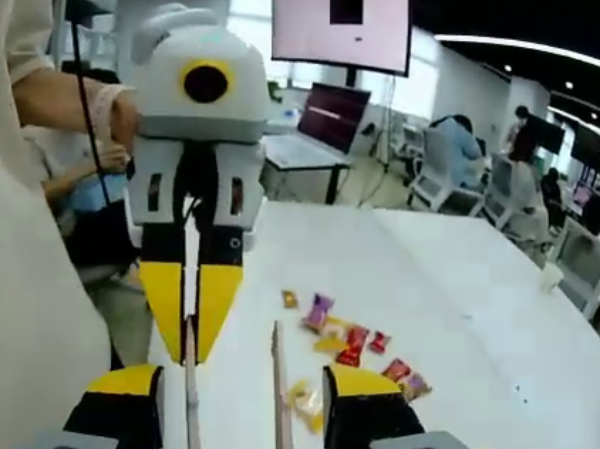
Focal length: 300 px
Question: I want to know how far the spot at x=93, y=371 is from the camera.
Answer: 22.8 cm

Question: Please tell me the depth of the wrapped snacks at x=350, y=354 as seen from the camera.
Answer: 40.6 cm

Question: What distance separates the spot at x=287, y=345 from the wrapped snacks at x=350, y=354?
Answer: 9.3 cm

Question: Give the depth of the spot at x=394, y=16 relative to the camera.
Answer: 64.4 cm

Question: For this image, determine the depth of the spot at x=235, y=311.
Answer: 45.3 cm

Question: Calculate the distance from the spot at x=495, y=162 to the spot at x=235, y=311.
Answer: 260.2 cm

Question: Checking: how far is the spot at x=475, y=84 from my camera right now?
Answer: 482.0 cm

Question: Which is farther from the spot the photo was taken from, the spot at x=268, y=382 or the spot at x=495, y=162?
Answer: the spot at x=495, y=162

